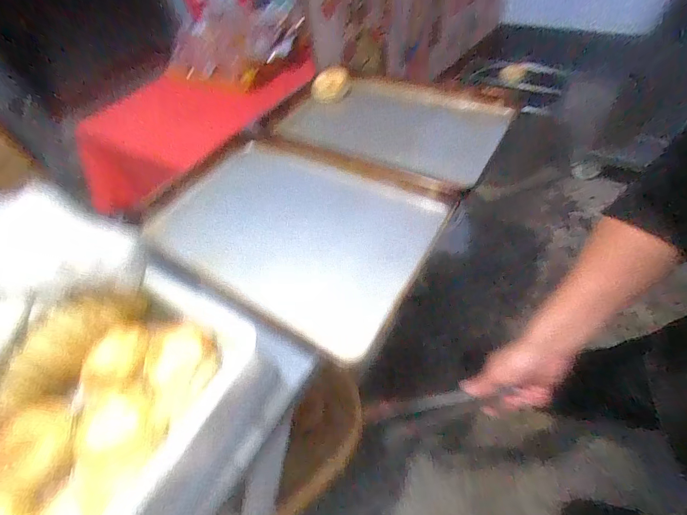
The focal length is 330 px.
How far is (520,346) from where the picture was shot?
0.473 metres

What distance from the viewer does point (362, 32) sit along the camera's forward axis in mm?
1058

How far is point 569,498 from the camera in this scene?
1000 millimetres

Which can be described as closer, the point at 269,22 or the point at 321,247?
the point at 321,247

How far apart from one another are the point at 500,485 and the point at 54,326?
125.9cm

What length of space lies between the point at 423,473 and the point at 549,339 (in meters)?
0.881

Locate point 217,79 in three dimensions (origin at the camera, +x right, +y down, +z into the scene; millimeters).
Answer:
(-522, -735, 1359)

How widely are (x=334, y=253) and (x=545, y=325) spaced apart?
48.8cm

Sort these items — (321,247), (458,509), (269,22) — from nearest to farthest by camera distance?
(321,247) < (458,509) < (269,22)

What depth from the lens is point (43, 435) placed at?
440 mm

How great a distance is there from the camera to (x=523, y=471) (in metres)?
1.064

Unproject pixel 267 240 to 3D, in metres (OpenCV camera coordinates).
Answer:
(-0.190, -0.043, 0.819)

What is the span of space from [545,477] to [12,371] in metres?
1.362

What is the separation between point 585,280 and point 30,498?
767mm

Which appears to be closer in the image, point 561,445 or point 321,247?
point 321,247

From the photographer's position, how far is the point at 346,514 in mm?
1021

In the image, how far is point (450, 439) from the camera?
1.141 meters

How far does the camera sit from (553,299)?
463mm

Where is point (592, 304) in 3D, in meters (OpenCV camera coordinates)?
(0.330, 0.062, 0.436)

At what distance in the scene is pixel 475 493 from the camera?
1048 millimetres

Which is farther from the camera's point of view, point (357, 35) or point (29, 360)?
point (357, 35)

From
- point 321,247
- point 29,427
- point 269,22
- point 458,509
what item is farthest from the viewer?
point 269,22

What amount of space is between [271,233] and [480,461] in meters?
1.014
